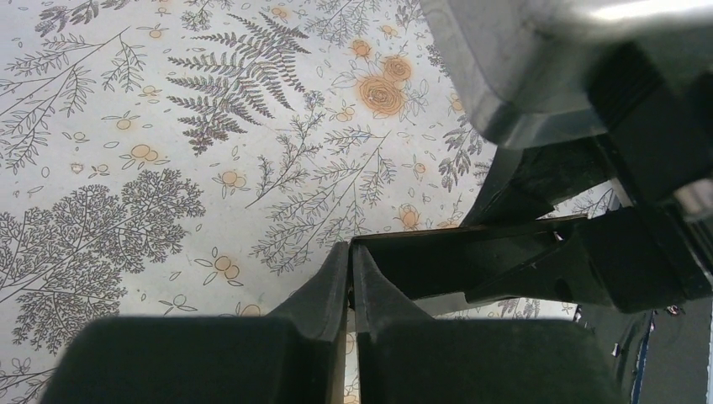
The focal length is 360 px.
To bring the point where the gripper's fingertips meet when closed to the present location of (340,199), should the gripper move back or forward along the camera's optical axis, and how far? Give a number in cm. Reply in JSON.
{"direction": "forward", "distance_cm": 11.9}

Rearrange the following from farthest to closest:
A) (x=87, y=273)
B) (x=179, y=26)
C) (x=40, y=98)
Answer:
(x=179, y=26)
(x=40, y=98)
(x=87, y=273)

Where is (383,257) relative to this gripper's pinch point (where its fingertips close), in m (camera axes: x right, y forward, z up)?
(0.013, 0.005, -0.003)

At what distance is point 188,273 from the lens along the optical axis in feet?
0.71

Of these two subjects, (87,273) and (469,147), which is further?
(469,147)

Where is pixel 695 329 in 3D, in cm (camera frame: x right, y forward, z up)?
(28.5, 30.3, -10.4)

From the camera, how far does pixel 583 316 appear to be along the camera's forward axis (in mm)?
284

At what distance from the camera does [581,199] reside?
0.34 metres

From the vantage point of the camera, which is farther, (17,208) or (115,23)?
(115,23)

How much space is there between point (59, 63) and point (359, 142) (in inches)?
8.62

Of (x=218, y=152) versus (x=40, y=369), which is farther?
(x=218, y=152)

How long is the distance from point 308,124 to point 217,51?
0.10 metres

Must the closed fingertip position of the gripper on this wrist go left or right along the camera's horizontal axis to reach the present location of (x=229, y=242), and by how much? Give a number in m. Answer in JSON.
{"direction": "left", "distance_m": 0.081}

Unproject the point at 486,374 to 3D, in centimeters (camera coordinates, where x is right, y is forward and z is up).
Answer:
(1.1, 3.1, -1.4)

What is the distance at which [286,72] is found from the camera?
0.994 ft

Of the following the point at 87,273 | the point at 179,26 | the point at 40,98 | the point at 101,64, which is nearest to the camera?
the point at 87,273

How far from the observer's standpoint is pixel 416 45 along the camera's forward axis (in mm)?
365

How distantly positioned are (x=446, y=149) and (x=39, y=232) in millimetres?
290

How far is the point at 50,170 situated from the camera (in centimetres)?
21.9

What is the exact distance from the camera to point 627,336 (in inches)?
11.29

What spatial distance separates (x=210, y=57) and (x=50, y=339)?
217 millimetres

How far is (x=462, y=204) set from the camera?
0.976 ft

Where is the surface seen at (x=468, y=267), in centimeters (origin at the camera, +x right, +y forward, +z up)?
(5.4, 17.8, -3.0)

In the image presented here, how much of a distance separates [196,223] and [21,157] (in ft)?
0.36

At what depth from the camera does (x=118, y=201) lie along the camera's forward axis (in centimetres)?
22.3

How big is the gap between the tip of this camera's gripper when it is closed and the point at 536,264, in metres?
0.07
